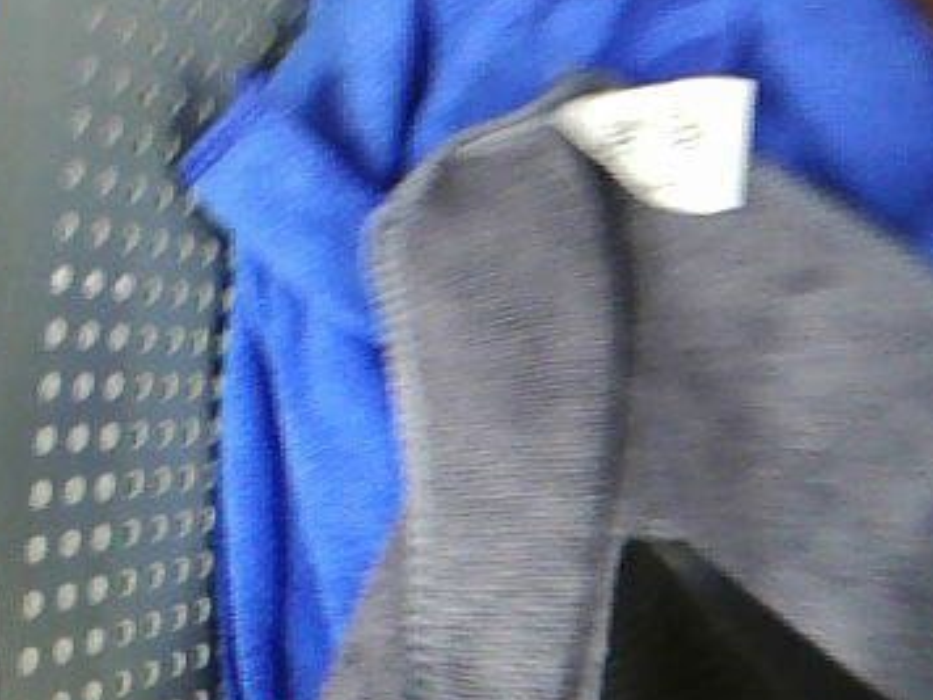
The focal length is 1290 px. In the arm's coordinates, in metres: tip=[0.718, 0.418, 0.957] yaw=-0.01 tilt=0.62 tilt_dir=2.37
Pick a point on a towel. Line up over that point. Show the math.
Towel: pixel (719, 512)
Where the gripper would land: (623, 498)
Error right in the image: about 0.018 m
Error up in the image: about -0.001 m
Image right, in the arm's axes = (cos(yaw), sin(yaw)) = (cos(-0.01), sin(-0.01)) = (1.000, -0.010)
Image up, in the arm's axes = (-sin(yaw), cos(yaw)) = (0.010, 1.000)
Move = error right * image right + error up * image up = 0.018 * (1.000, -0.010) + (-0.001) * (0.010, 1.000) = (0.018, -0.001) m
Target = tip + move = (0.718, 0.418) + (0.018, -0.001) = (0.736, 0.417) m
Distance to move = sqrt(0.018^2 + (-0.001)^2) = 0.018 m
Lined up to begin with (within 0.02 m)? 0.018 < 0.02, so yes
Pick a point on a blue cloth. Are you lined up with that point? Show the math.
Blue cloth: pixel (567, 14)
Where the gripper would land: (623, 498)
Error right in the image: about -0.014 m
Error up in the image: about 0.098 m
Image right, in the arm's axes = (cos(yaw), sin(yaw)) = (cos(-0.01), sin(-0.01)) = (1.000, -0.010)
Image up, in the arm's axes = (-sin(yaw), cos(yaw)) = (0.010, 1.000)
Move = error right * image right + error up * image up = -0.014 * (1.000, -0.010) + 0.098 * (0.010, 1.000) = (-0.013, 0.098) m
Target = tip + move = (0.718, 0.418) + (-0.013, 0.098) = (0.705, 0.516) m
Distance to move = sqrt((-0.013)^2 + 0.098^2) = 0.099 m
Lined up (within 0.02 m)? 0.099 >= 0.02, so no
